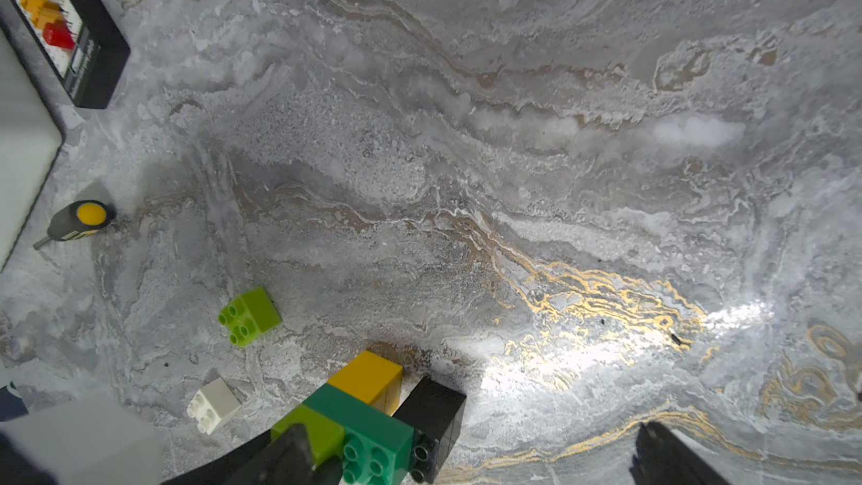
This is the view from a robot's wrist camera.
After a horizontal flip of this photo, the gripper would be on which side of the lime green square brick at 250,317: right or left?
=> Left.
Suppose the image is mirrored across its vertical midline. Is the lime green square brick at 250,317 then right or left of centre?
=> Right.
